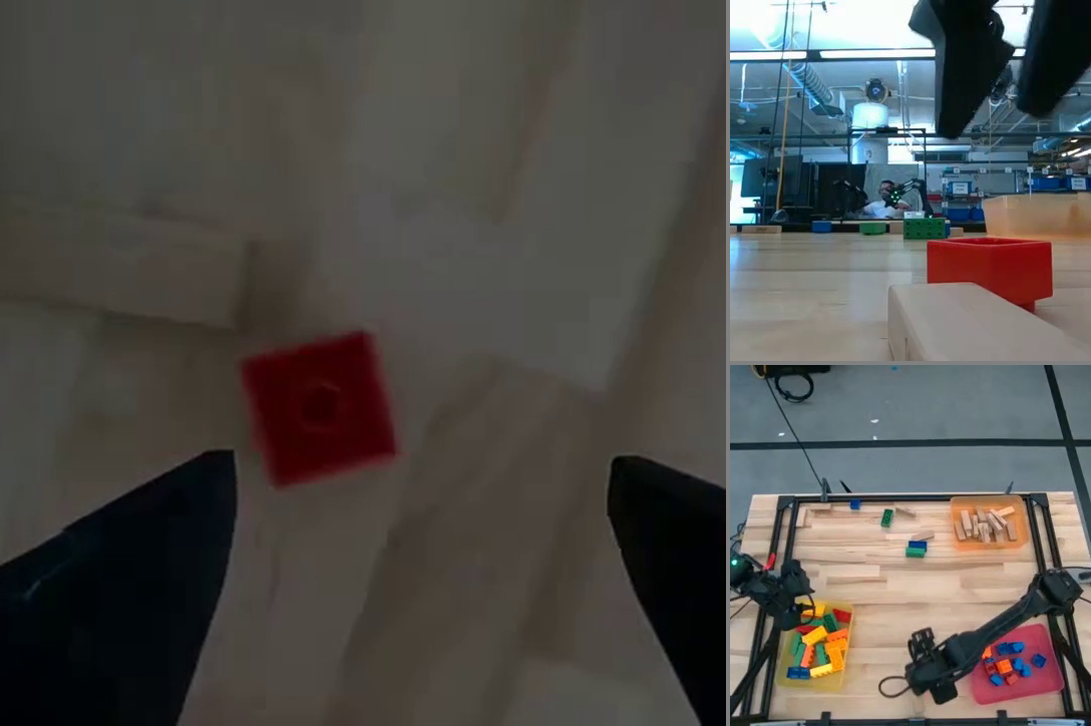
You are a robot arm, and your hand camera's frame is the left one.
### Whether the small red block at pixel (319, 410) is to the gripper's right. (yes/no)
No.

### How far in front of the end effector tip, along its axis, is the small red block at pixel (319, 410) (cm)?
5

